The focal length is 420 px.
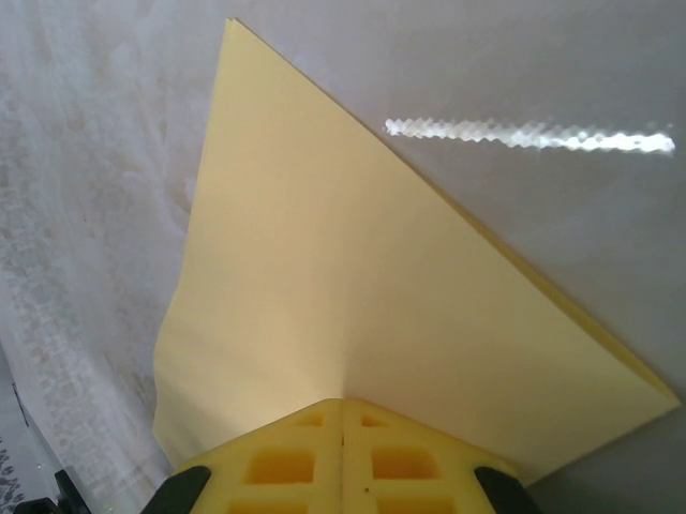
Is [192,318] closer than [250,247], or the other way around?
[250,247]

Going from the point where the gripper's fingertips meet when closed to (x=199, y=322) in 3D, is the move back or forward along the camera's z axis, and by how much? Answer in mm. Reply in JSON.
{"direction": "forward", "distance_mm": 37}

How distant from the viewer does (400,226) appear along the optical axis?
7.0 centimetres

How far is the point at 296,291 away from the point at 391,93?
4.7 centimetres

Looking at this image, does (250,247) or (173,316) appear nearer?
(250,247)

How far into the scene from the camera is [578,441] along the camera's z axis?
0.197ft

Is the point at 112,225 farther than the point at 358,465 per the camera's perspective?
Yes

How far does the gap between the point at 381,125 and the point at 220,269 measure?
6.4 cm

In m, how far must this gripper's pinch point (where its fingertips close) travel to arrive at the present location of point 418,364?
0.027

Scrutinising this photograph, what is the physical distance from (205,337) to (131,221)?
0.165 feet

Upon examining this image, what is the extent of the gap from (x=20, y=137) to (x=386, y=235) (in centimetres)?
22.0

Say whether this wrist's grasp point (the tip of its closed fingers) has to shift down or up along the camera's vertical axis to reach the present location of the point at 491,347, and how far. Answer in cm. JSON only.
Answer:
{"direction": "up", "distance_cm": 2.2}

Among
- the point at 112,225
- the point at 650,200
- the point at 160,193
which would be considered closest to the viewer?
the point at 650,200

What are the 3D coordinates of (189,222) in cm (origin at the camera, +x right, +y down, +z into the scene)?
(-4.3, -1.1, 11.7)

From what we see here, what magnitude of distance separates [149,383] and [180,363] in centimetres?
4.3

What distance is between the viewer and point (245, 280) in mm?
106

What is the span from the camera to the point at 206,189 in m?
0.106

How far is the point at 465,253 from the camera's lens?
0.063 m

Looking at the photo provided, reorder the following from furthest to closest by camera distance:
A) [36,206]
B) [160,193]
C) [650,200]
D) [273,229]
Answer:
[36,206] → [160,193] → [273,229] → [650,200]

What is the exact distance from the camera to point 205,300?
0.123 meters

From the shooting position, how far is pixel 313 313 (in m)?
0.091

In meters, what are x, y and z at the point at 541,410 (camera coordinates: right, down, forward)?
(0.030, 0.022, 0.062)

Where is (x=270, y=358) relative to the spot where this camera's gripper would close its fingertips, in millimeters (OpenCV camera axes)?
(-19, -11, 15)

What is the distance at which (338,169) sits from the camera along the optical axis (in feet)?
0.248

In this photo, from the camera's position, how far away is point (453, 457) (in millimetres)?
66

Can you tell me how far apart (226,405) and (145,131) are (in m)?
0.087

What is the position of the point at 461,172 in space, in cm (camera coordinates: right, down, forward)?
(1.7, -1.3, 6.1)
